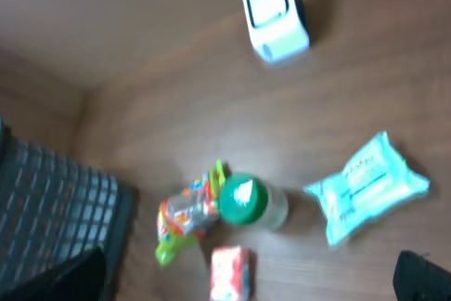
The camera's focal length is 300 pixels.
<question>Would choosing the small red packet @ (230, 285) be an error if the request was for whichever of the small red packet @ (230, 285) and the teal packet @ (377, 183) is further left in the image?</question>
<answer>No</answer>
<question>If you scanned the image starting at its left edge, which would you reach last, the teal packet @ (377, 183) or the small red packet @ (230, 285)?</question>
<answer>The teal packet</answer>
